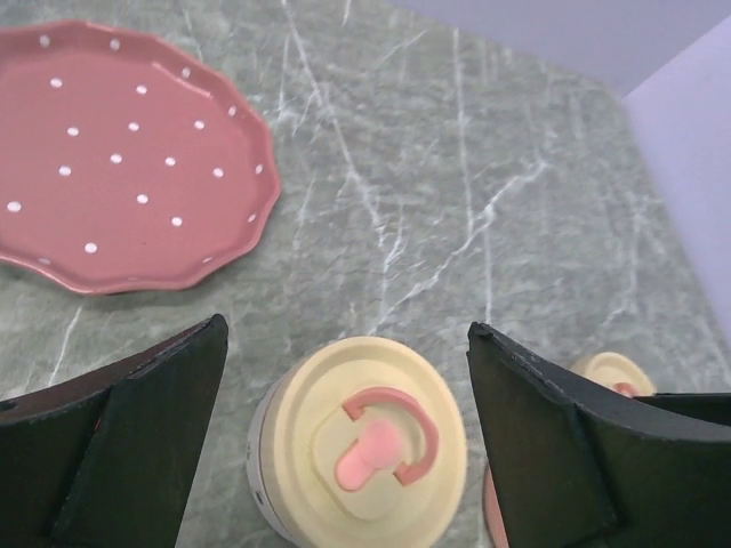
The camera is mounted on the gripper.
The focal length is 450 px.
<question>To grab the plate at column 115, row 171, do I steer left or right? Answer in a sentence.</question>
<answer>That's left.</answer>
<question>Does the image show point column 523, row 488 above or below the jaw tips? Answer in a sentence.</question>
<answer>In the image, point column 523, row 488 is below the jaw tips.</answer>
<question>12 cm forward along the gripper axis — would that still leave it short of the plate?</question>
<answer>yes</answer>
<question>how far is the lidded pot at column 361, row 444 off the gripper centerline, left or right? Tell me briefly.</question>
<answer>0.5 cm right, approximately.</answer>
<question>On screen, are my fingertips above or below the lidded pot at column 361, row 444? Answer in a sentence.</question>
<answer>The fingertips appear above the lidded pot at column 361, row 444 in the image.</answer>
